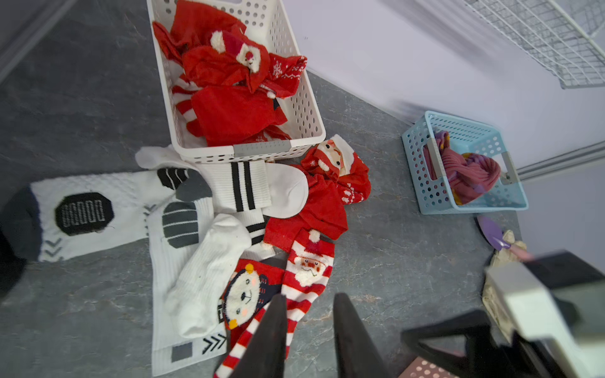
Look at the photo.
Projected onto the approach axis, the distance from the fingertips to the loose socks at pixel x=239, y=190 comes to 8.6 in.
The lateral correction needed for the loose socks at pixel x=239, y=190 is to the left.
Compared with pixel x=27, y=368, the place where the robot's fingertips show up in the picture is higher.
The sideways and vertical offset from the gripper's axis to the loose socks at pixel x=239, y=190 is 3.9 in to the left and 2.4 in down.
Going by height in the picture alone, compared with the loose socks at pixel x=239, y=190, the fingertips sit lower.
